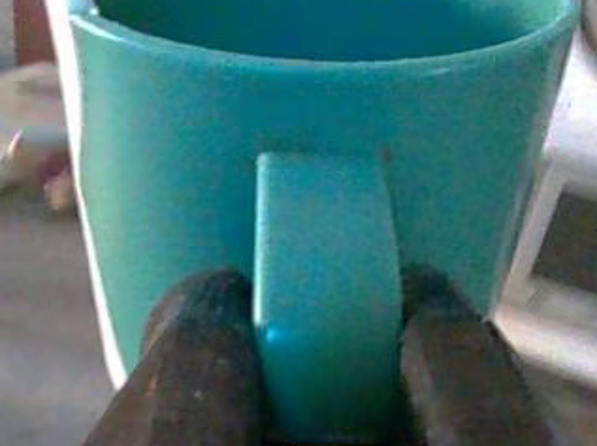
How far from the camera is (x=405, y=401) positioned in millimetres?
70

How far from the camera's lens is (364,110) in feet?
0.299

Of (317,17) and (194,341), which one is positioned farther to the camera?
(317,17)

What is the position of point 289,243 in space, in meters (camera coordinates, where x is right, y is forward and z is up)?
(-0.001, 0.079, -0.002)

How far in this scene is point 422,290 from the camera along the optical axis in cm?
8.3

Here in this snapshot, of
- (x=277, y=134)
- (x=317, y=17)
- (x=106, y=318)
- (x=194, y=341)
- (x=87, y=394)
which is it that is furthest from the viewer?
(x=87, y=394)

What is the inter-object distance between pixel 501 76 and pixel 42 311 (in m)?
0.299

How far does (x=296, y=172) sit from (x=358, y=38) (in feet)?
0.298

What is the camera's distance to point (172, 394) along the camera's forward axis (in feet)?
0.213

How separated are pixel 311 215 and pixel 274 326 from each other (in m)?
0.016

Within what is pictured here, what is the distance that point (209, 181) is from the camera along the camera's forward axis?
0.099 metres

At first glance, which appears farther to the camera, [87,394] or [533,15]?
[87,394]

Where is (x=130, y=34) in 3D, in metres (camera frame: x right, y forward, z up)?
(-0.021, 0.096, 0.024)

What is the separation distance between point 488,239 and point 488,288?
1.3cm

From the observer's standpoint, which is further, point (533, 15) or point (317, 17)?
point (317, 17)

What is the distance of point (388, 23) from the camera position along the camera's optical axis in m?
0.168

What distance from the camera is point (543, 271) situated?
1.174 ft

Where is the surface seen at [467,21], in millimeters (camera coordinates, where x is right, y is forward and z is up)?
(34, 157, 40)

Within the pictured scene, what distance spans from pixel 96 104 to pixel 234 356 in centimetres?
5.0

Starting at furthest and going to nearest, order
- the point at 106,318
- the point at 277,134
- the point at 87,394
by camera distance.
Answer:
the point at 87,394, the point at 106,318, the point at 277,134

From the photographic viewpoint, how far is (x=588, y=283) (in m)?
0.351

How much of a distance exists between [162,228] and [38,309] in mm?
271

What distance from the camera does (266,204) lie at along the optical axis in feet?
0.281
